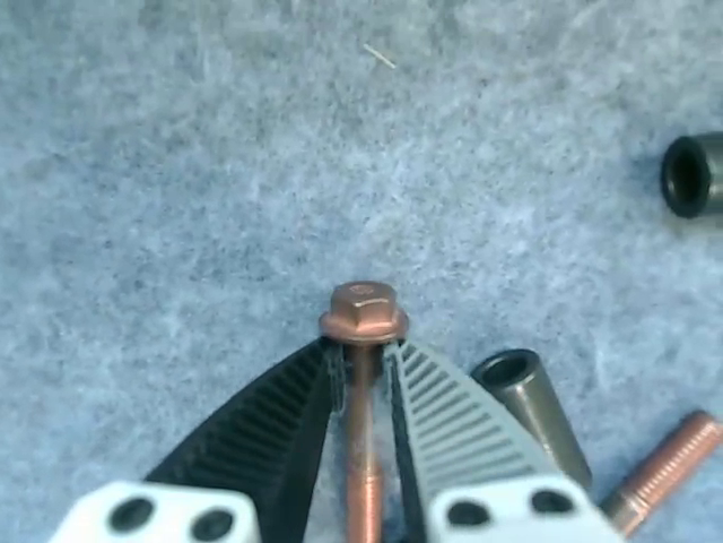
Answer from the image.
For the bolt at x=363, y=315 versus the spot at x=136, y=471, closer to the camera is the bolt at x=363, y=315.
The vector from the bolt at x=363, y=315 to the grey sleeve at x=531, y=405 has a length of 4.3 cm.
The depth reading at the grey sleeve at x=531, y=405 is 11.5 cm.
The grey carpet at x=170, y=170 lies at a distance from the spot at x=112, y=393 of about 5.9 cm.
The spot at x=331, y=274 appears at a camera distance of 12.4 cm.
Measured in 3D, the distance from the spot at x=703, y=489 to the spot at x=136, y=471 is 15.0 cm.
